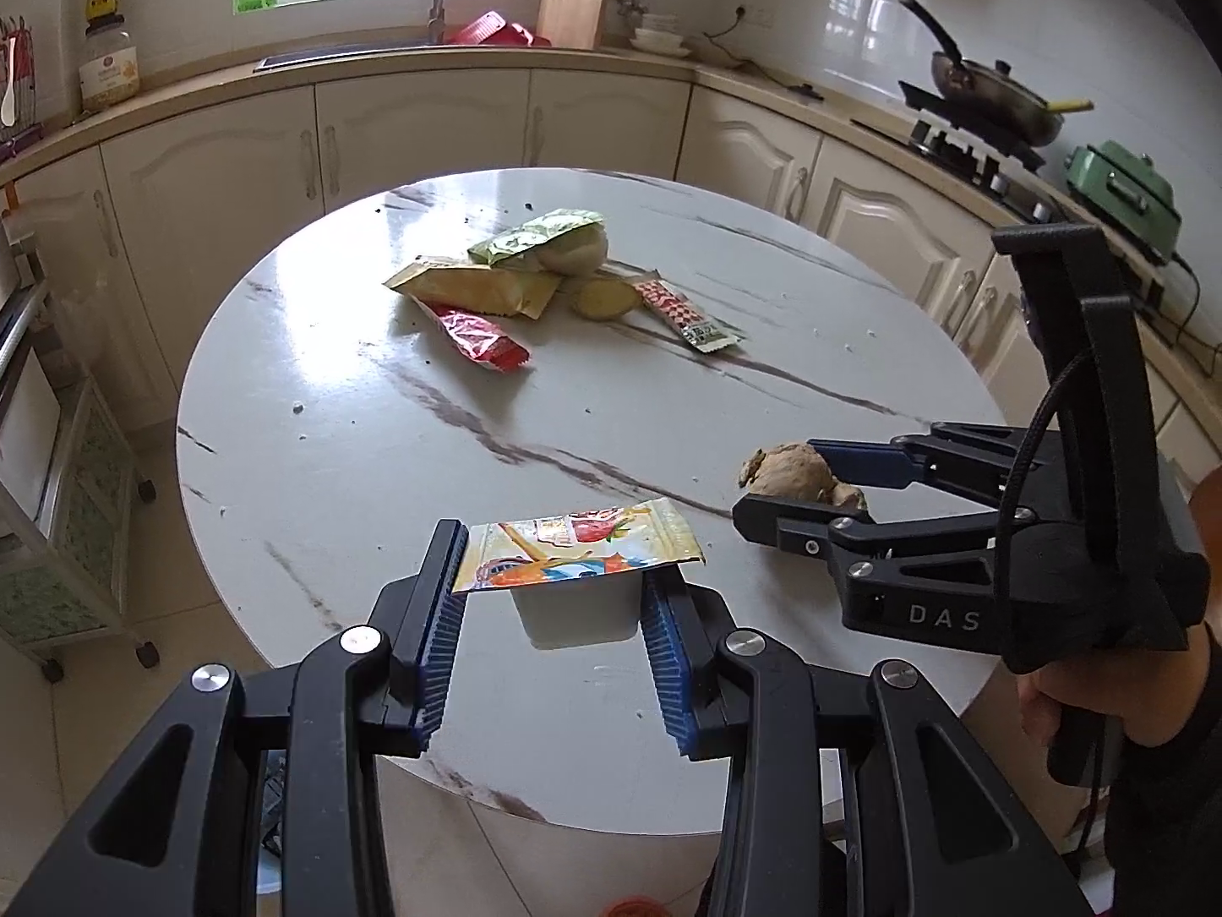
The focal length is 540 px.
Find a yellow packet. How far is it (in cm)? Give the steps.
Location: (633, 537)
Endpoints: (462, 559), (689, 528)
Size in the image = sqrt((689 - 462)^2 + (559 - 528)^2) = 229 px
True size: about 4.6 cm
Distance from the camera = focal length * true size / size in the image = 540 * 4.6 / 229 = 10.8 cm
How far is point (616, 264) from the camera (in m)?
0.379
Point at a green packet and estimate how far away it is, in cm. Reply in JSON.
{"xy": [563, 221], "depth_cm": 33.0}
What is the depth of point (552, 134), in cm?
101.6
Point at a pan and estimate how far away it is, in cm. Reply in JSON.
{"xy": [957, 87], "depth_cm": 65.3}
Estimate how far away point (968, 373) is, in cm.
33.3
